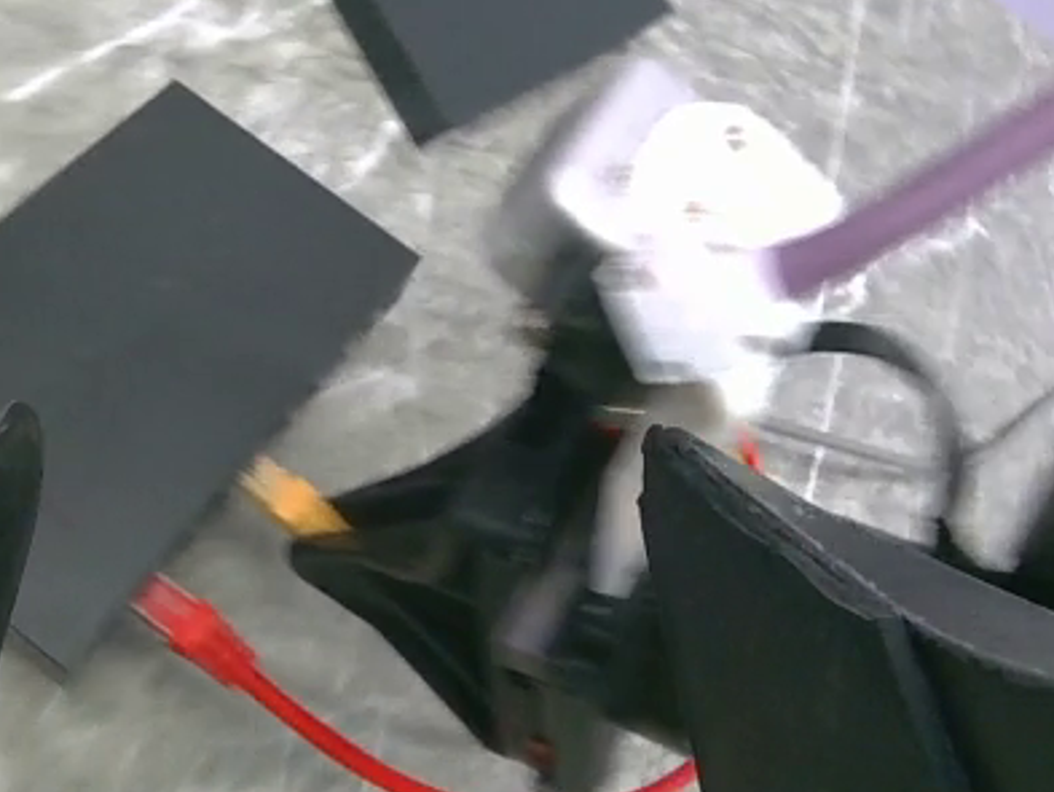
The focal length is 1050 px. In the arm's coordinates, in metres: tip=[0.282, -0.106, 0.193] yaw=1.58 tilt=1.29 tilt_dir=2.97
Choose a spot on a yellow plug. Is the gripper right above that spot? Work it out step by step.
Yellow plug: pixel (285, 495)
Where the gripper would land: (45, 558)
Gap right in the picture: about 0.056 m
Gap up in the picture: about 0.019 m
Picture right, in the arm's axes = (cos(yaw), sin(yaw)) = (cos(1.58), sin(1.58)) = (-0.009, 1.000)
Picture up, in the arm's axes = (-sin(yaw), cos(yaw)) = (-1.000, -0.009)
Move = gap right * picture right + gap up * picture up = 0.056 * (-0.009, 1.000) + 0.019 * (-1.000, -0.009) = (-0.020, 0.056) m
Goal = tip + move = (0.282, -0.106) + (-0.020, 0.056) = (0.262, -0.050) m
Distance to move = sqrt((-0.020)^2 + 0.056^2) = 0.059 m
Lined up (within 0.02 m)? 0.059 >= 0.02, so no
